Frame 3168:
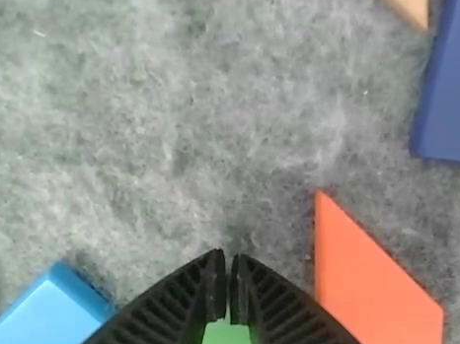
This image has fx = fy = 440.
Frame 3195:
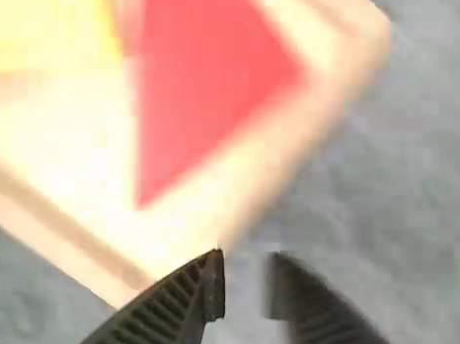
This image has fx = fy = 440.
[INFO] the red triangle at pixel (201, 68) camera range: 14 cm
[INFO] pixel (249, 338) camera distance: 16 cm
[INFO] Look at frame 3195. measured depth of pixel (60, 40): 14 cm
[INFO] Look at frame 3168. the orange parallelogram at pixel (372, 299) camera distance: 12 cm
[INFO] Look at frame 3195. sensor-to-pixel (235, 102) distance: 14 cm
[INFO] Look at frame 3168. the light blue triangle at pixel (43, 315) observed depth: 12 cm
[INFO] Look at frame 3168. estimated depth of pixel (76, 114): 12 cm
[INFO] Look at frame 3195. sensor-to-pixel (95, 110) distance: 14 cm
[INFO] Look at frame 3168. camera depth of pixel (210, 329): 12 cm
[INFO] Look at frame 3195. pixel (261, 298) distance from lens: 15 cm
